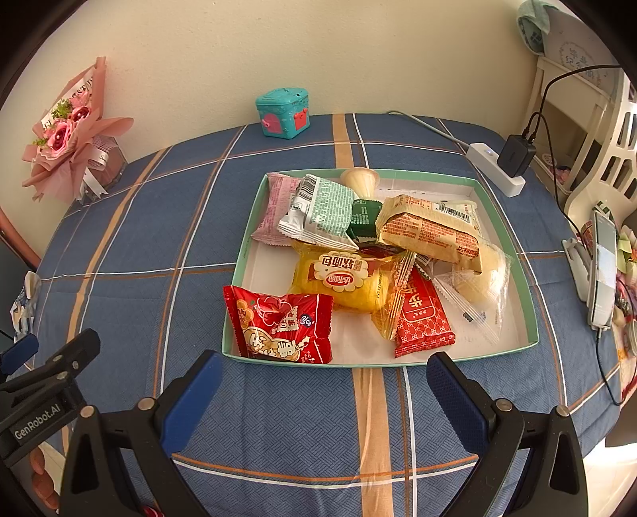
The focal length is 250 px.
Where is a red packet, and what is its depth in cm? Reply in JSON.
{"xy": [283, 324], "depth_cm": 16.7}
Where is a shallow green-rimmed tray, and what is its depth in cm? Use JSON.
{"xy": [532, 318], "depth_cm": 17.5}
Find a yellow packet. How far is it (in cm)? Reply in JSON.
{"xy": [342, 282], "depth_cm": 18.3}
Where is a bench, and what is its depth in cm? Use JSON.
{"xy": [299, 418], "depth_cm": 17.6}
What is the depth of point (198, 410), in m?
0.07
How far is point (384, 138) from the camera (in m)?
0.36
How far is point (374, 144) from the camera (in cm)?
35.3
